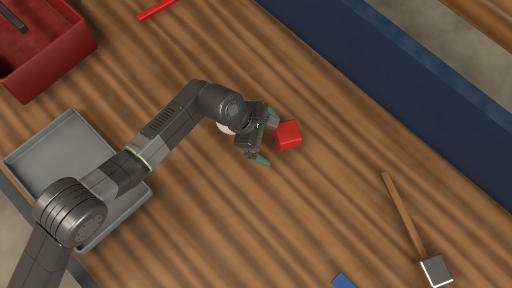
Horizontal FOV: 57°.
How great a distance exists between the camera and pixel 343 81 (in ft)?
4.245

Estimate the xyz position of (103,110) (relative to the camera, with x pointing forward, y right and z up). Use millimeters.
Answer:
(1248, -407, 89)

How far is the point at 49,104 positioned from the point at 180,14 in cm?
44.5

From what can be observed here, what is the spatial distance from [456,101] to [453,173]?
25.1cm

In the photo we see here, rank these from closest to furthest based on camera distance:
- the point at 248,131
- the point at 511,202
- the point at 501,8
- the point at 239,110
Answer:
the point at 501,8, the point at 239,110, the point at 248,131, the point at 511,202

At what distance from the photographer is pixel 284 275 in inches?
43.27

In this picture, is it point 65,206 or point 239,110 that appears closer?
point 65,206

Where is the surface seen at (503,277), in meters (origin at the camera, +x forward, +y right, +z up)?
(1.106, 0.586, -0.316)

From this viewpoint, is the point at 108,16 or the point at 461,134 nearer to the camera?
the point at 461,134

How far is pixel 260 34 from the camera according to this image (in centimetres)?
134.6

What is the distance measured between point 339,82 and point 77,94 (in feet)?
2.346

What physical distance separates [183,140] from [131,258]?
12.61 inches

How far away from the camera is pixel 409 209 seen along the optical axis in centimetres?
116.3

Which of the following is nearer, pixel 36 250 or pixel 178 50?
pixel 36 250

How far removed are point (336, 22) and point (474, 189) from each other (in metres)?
0.548

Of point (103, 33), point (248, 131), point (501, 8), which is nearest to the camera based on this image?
point (501, 8)

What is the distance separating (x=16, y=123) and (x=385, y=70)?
0.959m

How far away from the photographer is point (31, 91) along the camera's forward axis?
1.227 m

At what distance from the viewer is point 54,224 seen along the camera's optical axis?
32.30 inches

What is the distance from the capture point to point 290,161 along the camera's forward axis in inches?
47.41

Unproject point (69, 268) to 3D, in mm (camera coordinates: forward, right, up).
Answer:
(1096, -437, -292)

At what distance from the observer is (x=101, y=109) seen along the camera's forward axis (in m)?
1.249

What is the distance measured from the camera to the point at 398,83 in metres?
1.140
